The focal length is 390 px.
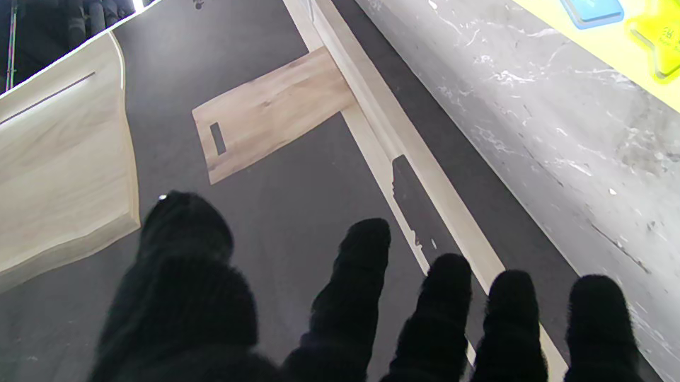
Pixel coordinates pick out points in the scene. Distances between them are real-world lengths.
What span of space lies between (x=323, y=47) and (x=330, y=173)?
297mm

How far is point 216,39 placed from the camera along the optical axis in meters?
0.89

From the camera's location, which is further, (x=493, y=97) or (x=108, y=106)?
(x=108, y=106)

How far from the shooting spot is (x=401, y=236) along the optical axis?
0.56m

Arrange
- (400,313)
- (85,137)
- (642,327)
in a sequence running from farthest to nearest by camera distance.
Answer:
(85,137) > (400,313) > (642,327)

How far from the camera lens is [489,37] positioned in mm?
308

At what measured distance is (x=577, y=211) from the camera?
317mm

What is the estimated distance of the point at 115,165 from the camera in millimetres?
790

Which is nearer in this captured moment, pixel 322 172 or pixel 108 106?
pixel 322 172

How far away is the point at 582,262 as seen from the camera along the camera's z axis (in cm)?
35.3

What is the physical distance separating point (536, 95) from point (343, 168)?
38.8 cm

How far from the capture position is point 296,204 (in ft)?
2.10

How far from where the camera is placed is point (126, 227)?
705 mm

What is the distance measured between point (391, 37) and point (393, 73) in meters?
0.09

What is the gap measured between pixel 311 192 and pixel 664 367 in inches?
19.42

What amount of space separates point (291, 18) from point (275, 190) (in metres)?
0.41

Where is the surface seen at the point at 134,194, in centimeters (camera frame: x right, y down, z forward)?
(-37.9, 0.7, 73.9)

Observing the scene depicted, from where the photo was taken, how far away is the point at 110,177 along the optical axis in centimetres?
77.9

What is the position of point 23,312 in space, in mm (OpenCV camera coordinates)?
(-542, 209, 683)

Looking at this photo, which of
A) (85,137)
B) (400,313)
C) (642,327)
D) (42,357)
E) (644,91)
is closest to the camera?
(644,91)

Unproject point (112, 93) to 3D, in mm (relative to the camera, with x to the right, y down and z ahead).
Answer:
(-503, -215, 902)

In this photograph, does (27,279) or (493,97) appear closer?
(493,97)

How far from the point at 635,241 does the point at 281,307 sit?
447 mm
